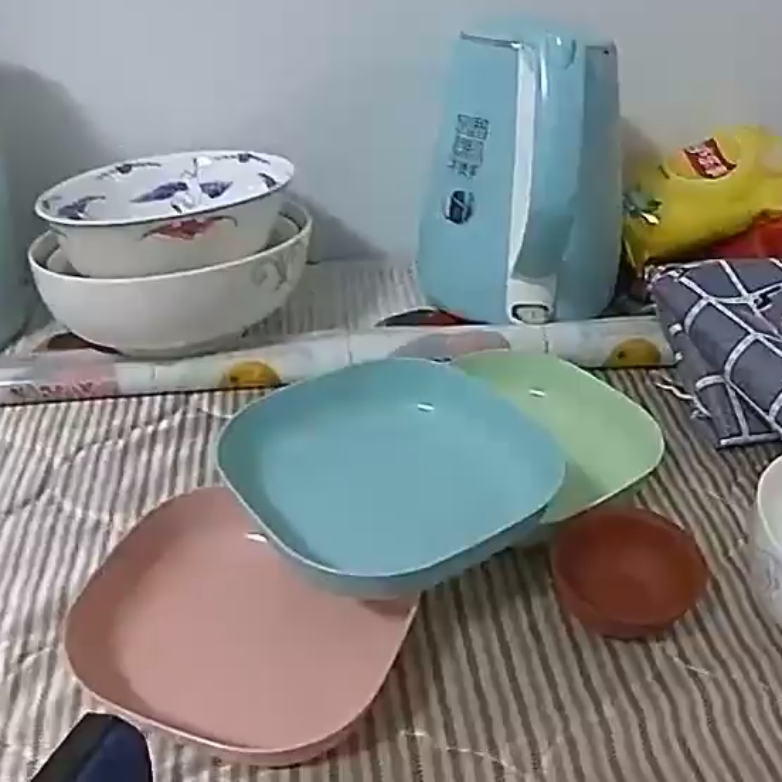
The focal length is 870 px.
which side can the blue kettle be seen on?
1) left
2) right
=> 2
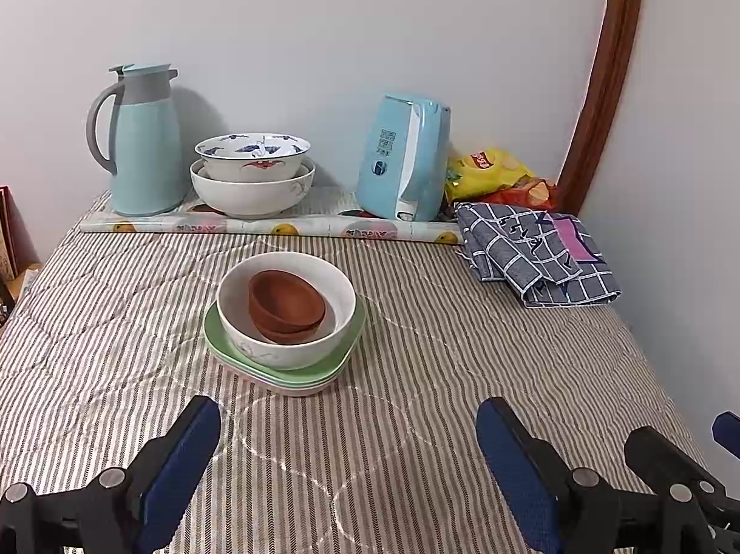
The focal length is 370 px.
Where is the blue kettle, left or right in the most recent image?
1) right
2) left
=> 2
